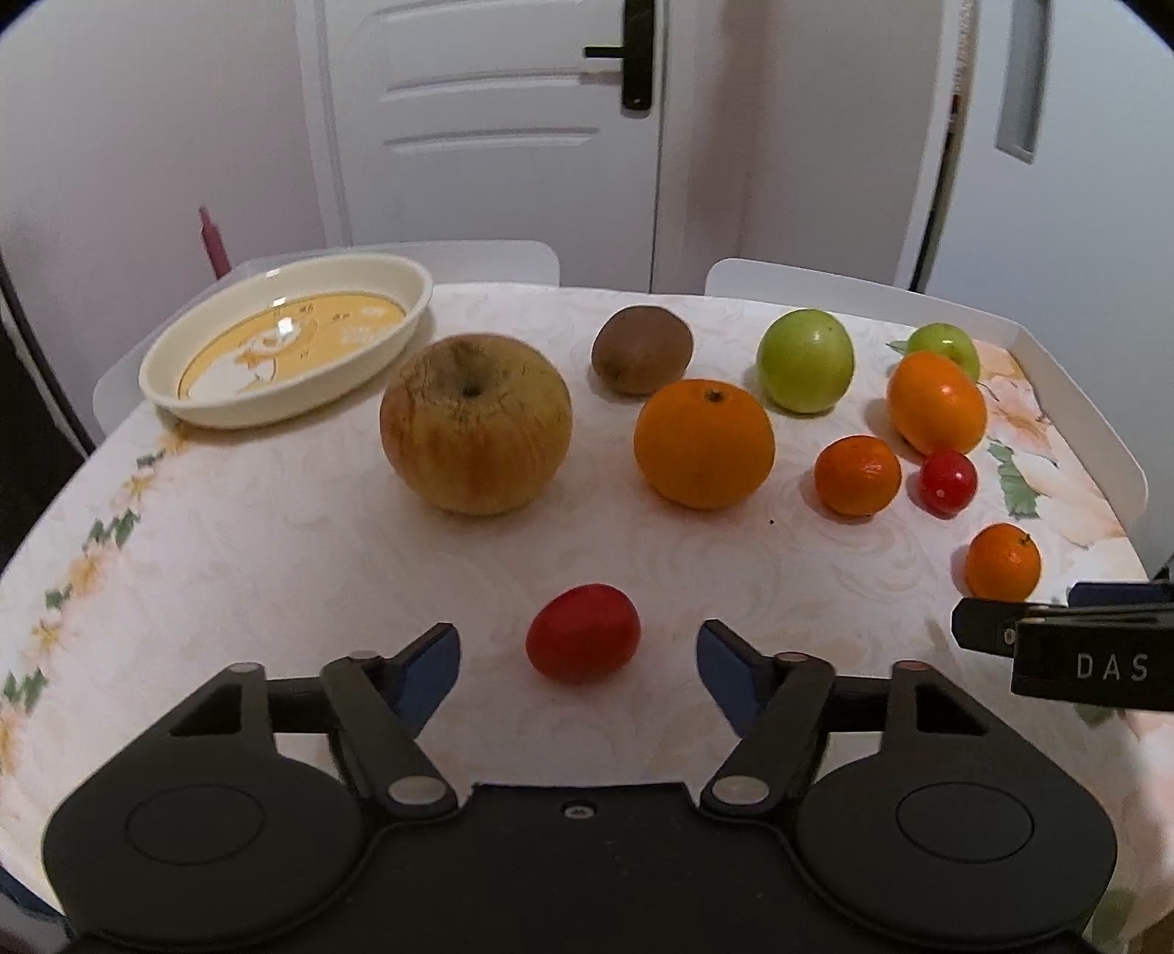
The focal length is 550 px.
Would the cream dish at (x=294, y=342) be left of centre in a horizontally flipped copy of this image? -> no
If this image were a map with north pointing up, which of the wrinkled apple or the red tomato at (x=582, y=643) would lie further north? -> the wrinkled apple
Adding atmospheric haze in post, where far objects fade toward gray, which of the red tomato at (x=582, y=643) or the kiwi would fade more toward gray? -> the kiwi
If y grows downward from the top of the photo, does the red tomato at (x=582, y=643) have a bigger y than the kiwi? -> yes
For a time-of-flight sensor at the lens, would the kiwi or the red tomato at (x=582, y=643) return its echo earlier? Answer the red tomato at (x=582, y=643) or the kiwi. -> the red tomato
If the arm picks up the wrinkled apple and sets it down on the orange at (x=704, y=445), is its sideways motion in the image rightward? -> yes
